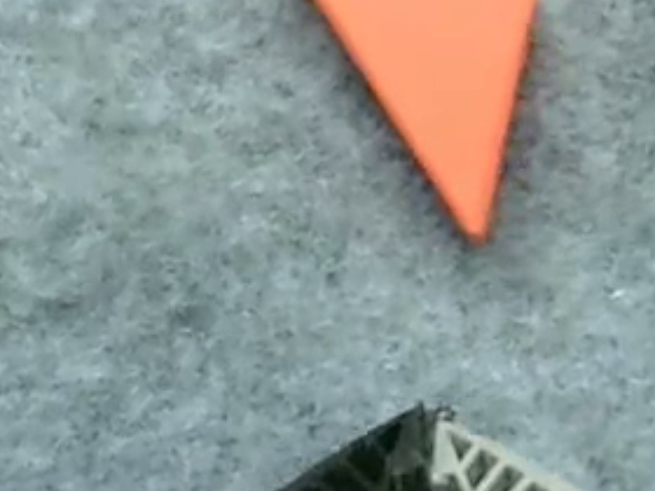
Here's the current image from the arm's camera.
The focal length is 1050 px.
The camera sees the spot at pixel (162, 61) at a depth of 0.146 m.
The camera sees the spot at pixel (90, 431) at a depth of 0.142 m.
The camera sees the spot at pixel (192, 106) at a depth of 0.144 m.
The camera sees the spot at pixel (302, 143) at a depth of 0.141 m.
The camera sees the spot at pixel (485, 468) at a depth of 0.116 m.
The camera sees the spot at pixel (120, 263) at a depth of 0.143 m.
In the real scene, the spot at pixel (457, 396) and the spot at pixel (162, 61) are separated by 0.059 m, point to point.
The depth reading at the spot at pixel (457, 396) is 0.132 m.
